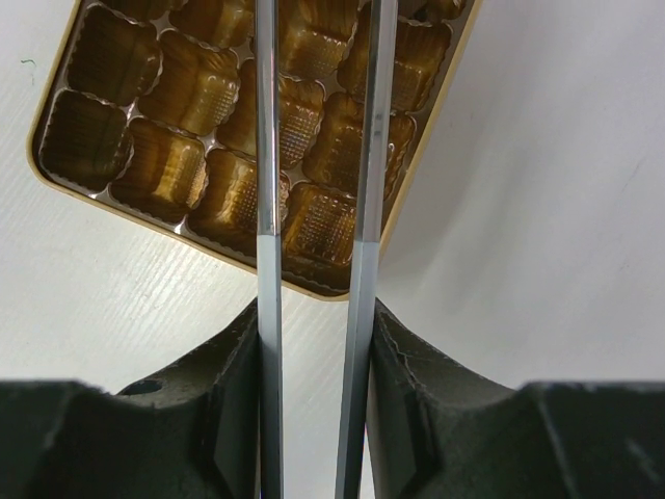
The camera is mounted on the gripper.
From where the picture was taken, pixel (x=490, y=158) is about 0.246 m away.
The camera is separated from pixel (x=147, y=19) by 0.217 m.
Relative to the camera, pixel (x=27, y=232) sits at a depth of 0.279 m.
